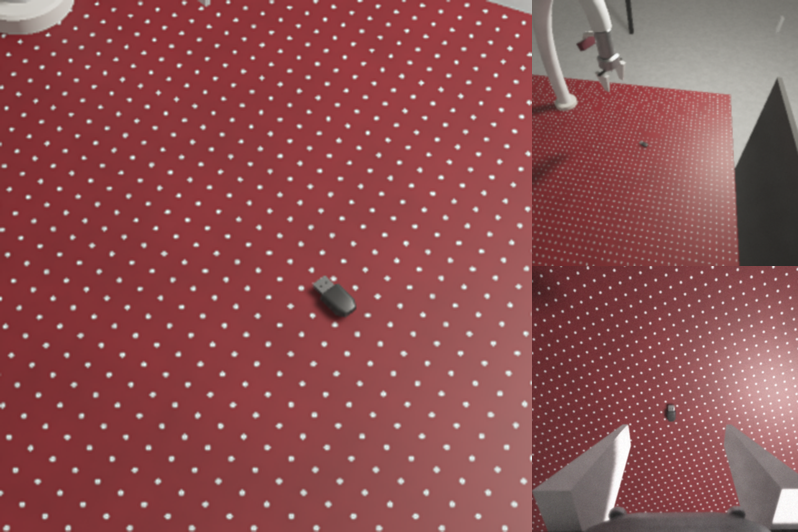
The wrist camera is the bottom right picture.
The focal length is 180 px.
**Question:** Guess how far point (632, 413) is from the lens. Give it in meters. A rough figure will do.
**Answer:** About 0.39 meters

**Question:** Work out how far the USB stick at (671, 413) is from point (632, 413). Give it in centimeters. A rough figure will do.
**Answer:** About 8 centimeters

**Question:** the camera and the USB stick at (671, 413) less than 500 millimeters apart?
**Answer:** Yes

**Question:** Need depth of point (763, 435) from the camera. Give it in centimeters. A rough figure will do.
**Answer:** About 39 centimeters

